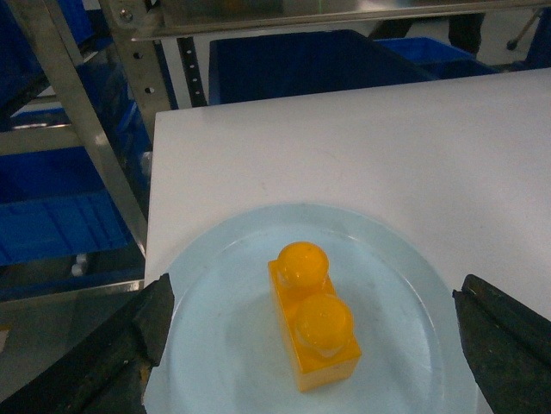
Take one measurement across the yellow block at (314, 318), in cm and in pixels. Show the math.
Actual size ≈ 7.2 cm
Opposite edges: (291, 243), (334, 380)
Apparent size = √((334 - 291)² + (380 - 243)²) = 144 px
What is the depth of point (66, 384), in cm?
6.4
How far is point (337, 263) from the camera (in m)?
0.236
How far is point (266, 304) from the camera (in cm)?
21.6
